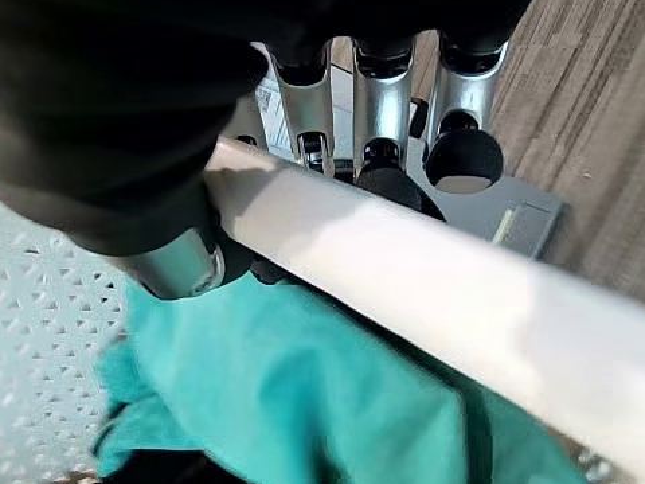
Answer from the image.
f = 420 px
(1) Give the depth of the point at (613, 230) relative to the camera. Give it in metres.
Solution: 0.712m
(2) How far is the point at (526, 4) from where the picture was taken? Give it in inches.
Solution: 3.6in
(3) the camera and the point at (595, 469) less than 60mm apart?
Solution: no
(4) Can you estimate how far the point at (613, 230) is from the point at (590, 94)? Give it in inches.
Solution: 11.0in
